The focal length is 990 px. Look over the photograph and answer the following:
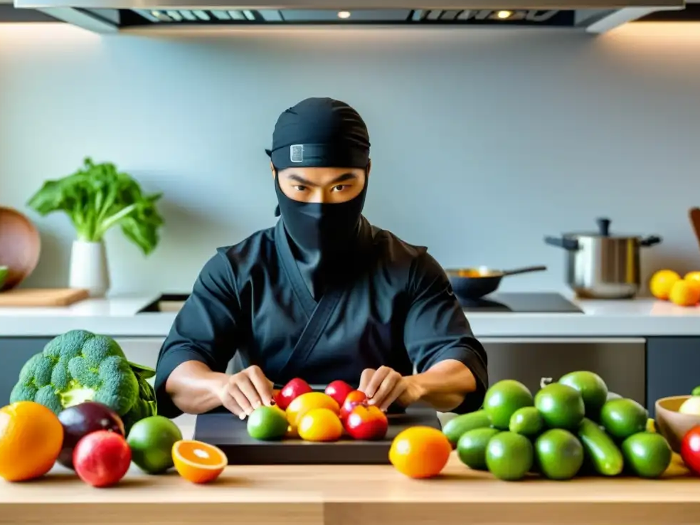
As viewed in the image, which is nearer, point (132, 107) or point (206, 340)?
point (206, 340)

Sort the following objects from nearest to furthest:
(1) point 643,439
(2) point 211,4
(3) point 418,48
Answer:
(1) point 643,439
(2) point 211,4
(3) point 418,48

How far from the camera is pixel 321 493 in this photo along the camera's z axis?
1.40m

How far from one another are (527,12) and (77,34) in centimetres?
157

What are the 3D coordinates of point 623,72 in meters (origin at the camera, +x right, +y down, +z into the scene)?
(0.97, -0.67, 3.49)

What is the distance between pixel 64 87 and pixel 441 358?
203 cm

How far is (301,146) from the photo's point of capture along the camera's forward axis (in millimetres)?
1996

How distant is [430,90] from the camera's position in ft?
11.5

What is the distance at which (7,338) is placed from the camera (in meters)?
2.97

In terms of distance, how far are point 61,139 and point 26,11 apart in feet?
1.48

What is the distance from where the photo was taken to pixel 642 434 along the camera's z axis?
147cm

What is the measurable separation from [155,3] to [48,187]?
99 cm

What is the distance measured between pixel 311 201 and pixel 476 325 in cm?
111

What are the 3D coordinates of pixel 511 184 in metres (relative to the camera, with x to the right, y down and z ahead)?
(0.58, -0.28, 3.53)

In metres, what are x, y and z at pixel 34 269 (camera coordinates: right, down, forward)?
(-1.14, 0.02, 3.54)

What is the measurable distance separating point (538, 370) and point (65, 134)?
72.8 inches

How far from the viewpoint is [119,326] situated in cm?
297

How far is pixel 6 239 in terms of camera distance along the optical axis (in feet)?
11.3

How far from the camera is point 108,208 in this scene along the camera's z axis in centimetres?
337

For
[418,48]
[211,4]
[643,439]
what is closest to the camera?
[643,439]

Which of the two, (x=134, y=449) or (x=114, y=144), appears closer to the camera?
(x=134, y=449)

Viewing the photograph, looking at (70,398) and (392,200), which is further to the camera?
(392,200)

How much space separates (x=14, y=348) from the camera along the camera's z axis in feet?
9.73
